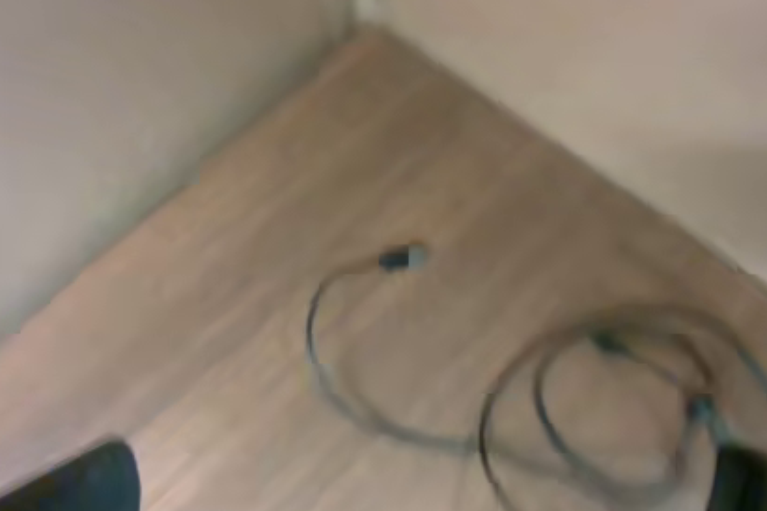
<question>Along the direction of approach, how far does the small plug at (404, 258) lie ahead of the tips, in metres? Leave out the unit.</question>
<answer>0.325</answer>
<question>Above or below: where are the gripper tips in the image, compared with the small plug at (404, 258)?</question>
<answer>below</answer>
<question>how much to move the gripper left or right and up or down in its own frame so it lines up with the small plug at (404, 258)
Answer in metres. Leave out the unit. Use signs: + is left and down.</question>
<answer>[0.023, 0.116]</answer>
